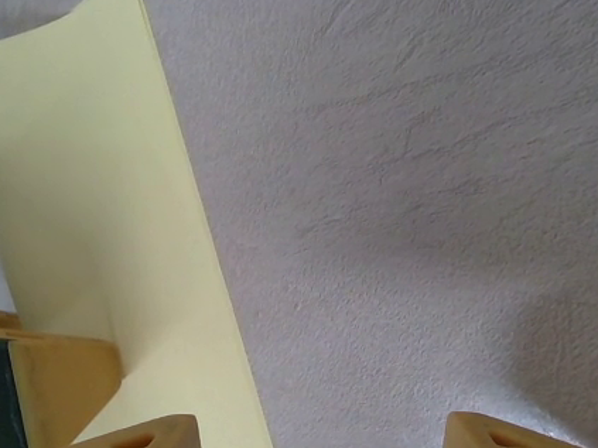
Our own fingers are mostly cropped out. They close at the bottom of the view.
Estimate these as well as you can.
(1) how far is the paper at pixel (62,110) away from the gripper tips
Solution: The paper is 141 mm away.
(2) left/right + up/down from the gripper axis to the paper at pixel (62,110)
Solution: It's 85 mm left and 29 mm up.
